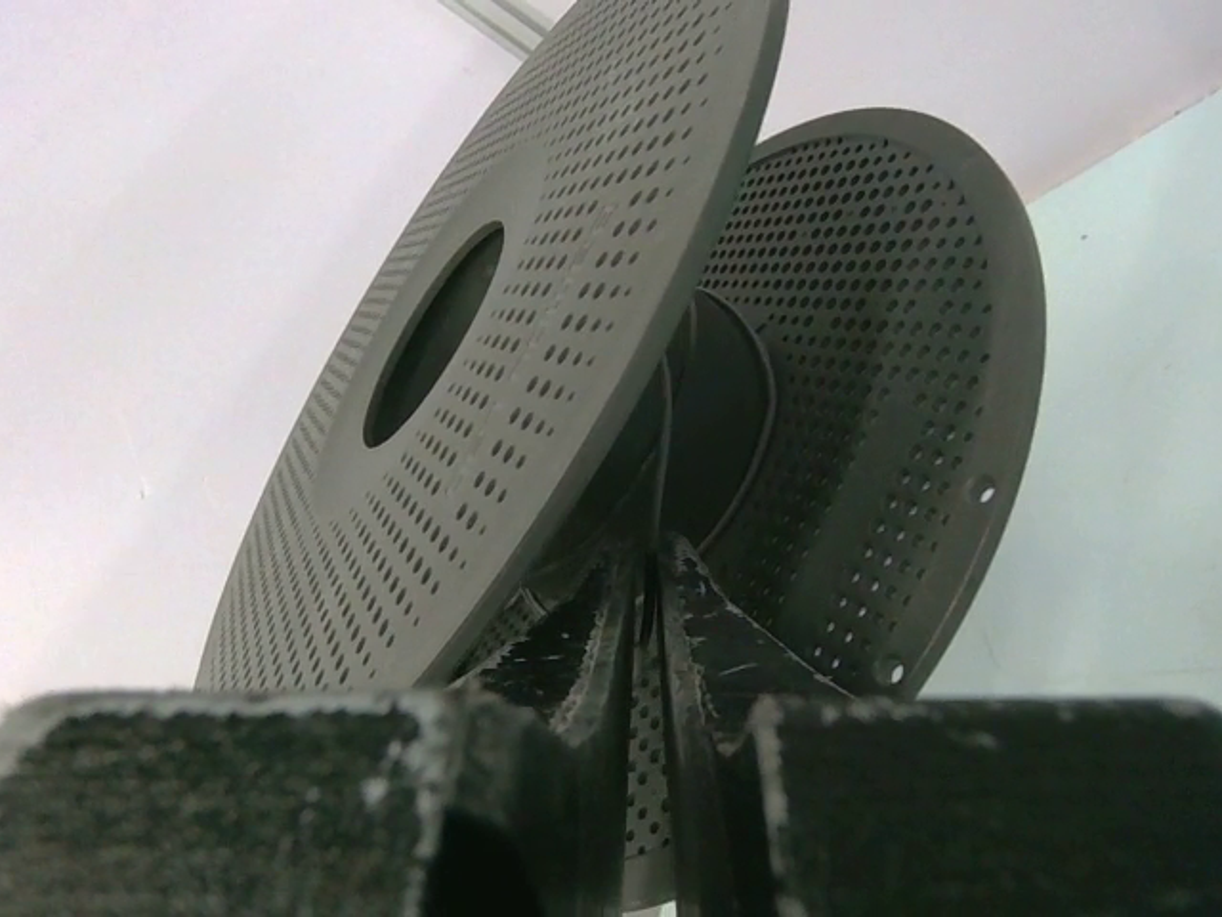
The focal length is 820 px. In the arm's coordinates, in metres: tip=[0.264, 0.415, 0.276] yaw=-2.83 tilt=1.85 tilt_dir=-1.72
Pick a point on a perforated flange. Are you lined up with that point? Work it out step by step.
Perforated flange: pixel (571, 214)
Where the gripper would land if lowered straight down: (645, 556)
Error right in the image ≈ 0.043 m (as if seen from straight overhead; perspective puts the point's pixel left of the landing spot)
Error up in the image ≈ 0.013 m
Image right, in the arm's axes = (cos(yaw), sin(yaw)) = (cos(-2.83), sin(-2.83)) = (-0.952, -0.307)
Image up, in the arm's axes = (-sin(yaw), cos(yaw)) = (0.307, -0.952)
Move = error right * image right + error up * image up = 0.043 * (-0.952, -0.307) + 0.013 * (0.307, -0.952) = (-0.037, -0.026) m
New position = tip + move = (0.264, 0.415) + (-0.037, -0.026) = (0.227, 0.389) m
Length of the move = sqrt((-0.037)^2 + (-0.026)^2) = 0.045 m
Lined up (within 0.02 m)? 0.045 >= 0.02, so no
